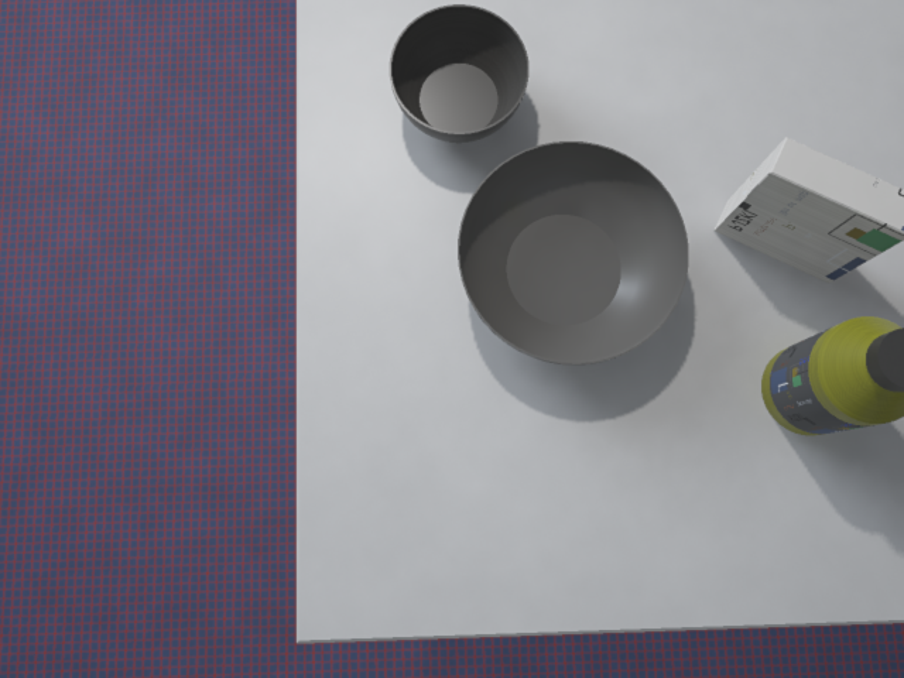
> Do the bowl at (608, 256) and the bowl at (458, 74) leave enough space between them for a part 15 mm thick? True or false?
true
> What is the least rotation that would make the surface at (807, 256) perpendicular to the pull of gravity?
roughly 90°
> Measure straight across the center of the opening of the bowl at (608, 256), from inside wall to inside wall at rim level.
roughly 134 mm
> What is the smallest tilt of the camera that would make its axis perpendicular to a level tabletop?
roughly 11°
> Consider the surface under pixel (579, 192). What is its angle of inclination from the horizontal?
roughly 40°
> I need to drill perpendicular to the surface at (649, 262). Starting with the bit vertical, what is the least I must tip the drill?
roughly 43°
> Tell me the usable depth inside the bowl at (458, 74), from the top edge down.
roughly 42 mm
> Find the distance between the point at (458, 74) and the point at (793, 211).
roughly 232 mm
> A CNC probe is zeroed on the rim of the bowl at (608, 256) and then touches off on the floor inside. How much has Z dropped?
roughly 44 mm
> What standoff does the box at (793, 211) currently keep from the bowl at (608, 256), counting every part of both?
roughly 33 mm
